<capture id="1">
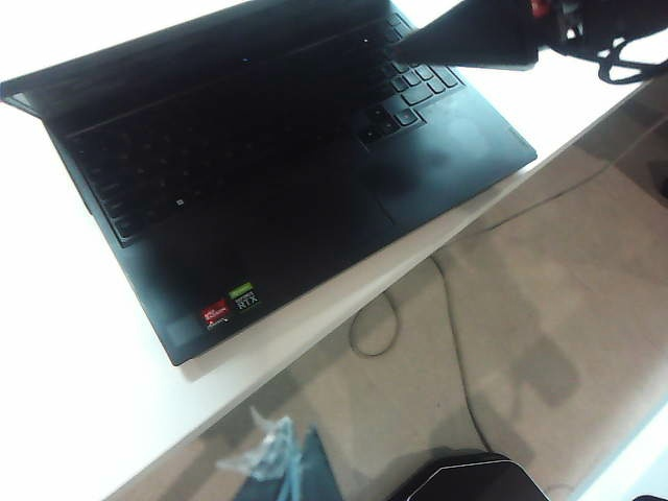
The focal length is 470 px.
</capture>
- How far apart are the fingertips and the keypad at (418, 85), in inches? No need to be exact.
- about 17 inches
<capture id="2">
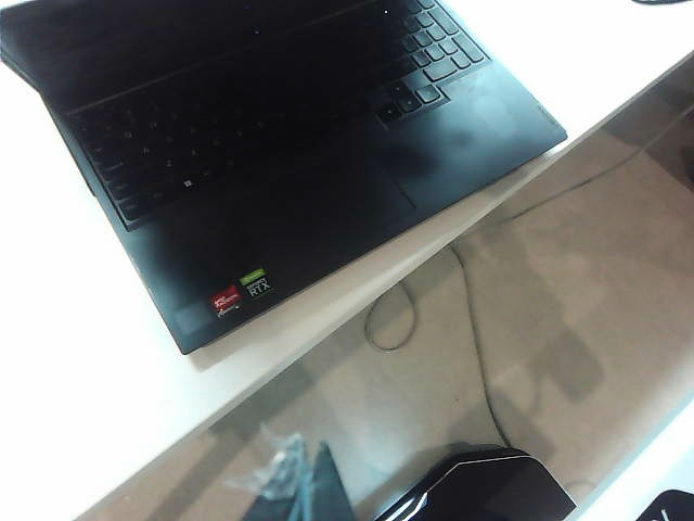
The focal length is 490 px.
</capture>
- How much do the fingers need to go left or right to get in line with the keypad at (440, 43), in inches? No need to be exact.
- 3 inches to the right
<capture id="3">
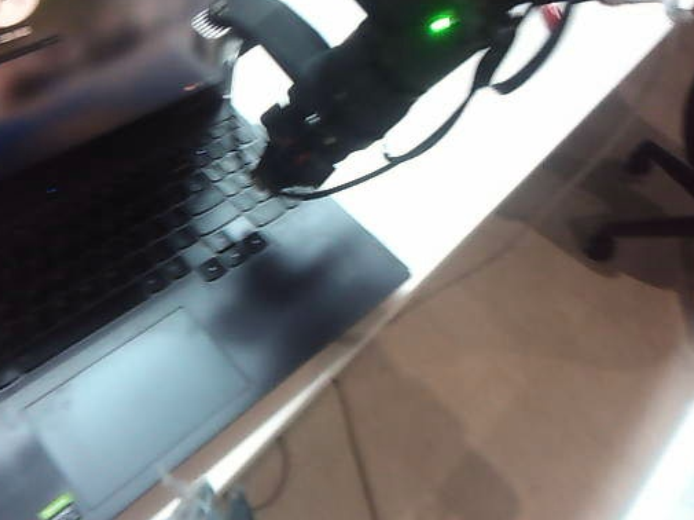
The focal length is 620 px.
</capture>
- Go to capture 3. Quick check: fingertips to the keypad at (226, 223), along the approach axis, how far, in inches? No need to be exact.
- about 15 inches
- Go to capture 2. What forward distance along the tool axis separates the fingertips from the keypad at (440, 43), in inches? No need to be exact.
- about 17 inches
